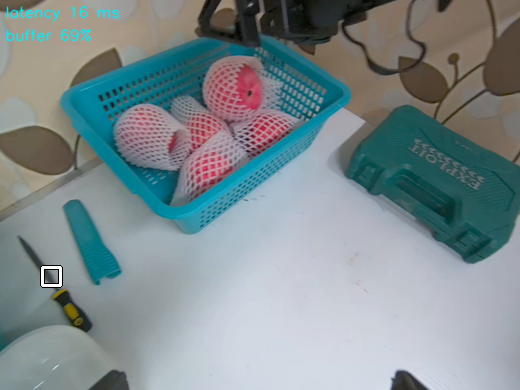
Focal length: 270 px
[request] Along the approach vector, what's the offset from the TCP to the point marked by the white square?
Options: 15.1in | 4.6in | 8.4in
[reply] 8.4in
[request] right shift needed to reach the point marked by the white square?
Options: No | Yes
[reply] No
